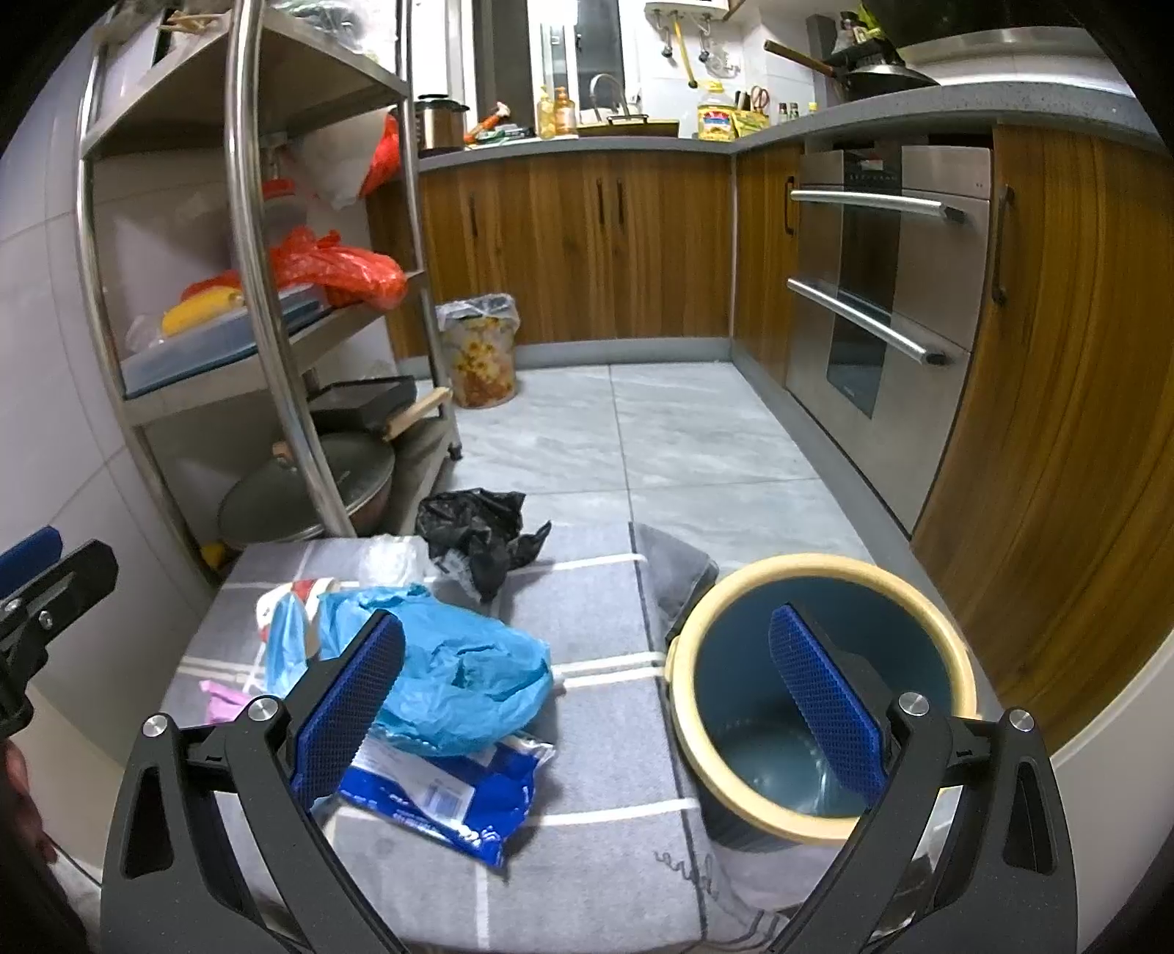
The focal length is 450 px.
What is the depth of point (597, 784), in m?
0.26
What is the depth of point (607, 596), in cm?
40.6
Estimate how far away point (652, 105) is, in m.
1.41
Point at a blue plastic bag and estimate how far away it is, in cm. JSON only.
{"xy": [475, 677], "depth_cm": 25.8}
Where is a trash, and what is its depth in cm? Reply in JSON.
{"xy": [475, 534], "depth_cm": 36.3}
